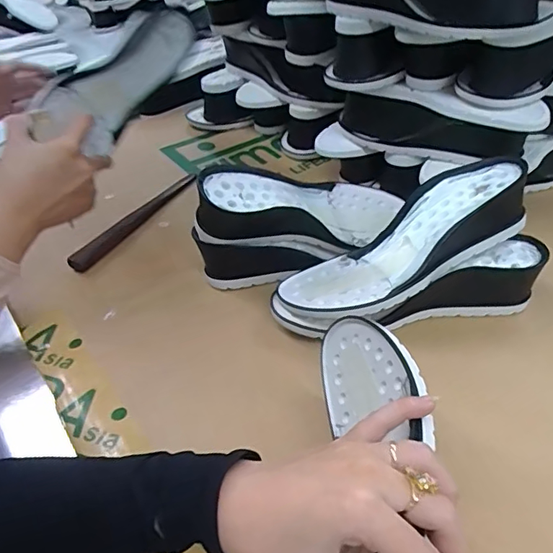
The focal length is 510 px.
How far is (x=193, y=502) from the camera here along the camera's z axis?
0.887 feet

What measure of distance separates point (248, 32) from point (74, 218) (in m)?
0.367

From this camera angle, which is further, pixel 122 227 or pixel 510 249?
pixel 122 227

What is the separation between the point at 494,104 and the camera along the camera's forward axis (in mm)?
495

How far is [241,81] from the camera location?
0.793 m

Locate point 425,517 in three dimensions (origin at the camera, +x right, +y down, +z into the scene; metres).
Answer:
(0.075, 0.120, 0.250)

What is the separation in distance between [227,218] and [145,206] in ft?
0.766

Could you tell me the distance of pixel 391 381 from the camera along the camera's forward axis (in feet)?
1.088

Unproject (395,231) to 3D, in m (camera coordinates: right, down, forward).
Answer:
(0.114, -0.043, 0.480)

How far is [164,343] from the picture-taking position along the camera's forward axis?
0.482m

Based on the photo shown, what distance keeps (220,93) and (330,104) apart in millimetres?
198

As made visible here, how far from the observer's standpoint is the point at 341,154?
63.3 centimetres

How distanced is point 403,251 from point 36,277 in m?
0.379

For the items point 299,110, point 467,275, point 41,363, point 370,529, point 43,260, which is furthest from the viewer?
point 299,110

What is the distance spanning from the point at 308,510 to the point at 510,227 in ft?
1.069

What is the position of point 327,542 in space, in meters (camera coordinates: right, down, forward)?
(0.024, 0.124, 0.237)

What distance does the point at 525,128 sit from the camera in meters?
0.488

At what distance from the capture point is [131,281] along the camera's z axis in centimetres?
55.6

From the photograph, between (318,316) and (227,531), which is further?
(318,316)

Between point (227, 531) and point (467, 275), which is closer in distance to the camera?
point (227, 531)

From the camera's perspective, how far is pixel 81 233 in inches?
22.74

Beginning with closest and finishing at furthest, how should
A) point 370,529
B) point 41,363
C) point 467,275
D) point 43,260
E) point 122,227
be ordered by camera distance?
1. point 370,529
2. point 467,275
3. point 41,363
4. point 43,260
5. point 122,227

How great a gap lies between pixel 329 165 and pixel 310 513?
0.560m
